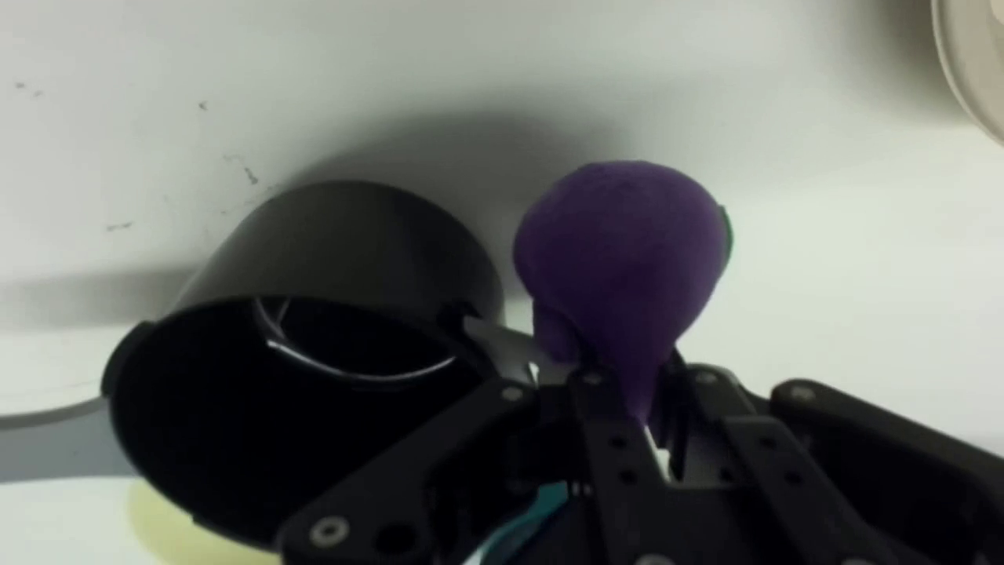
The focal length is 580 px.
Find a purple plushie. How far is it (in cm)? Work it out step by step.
Location: (622, 236)
Edge pixels: (563, 361), (663, 166)
Apparent size = sqrt((663 - 563)**2 + (361 - 166)**2) = 219 px
Physical size ~ 6.1 cm
Depth = focal length * physical size / apparent size = 580 * 6.1 / 219 = 16.2 cm
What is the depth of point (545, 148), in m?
0.21
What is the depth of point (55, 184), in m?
0.21
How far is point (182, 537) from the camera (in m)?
0.25
